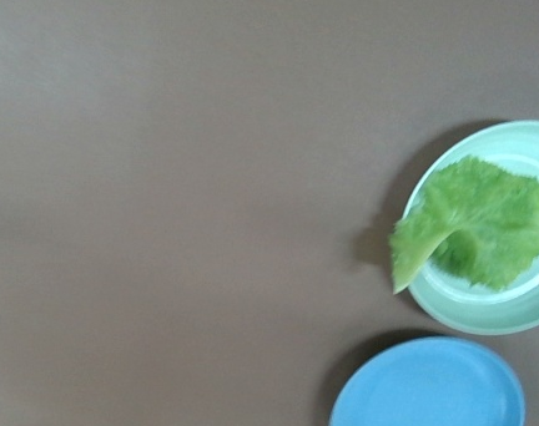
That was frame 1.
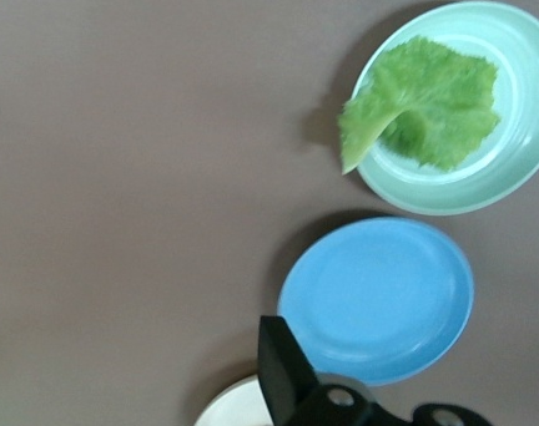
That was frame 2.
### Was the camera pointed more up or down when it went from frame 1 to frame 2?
Down

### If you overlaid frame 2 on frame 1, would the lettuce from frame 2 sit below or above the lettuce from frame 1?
Above

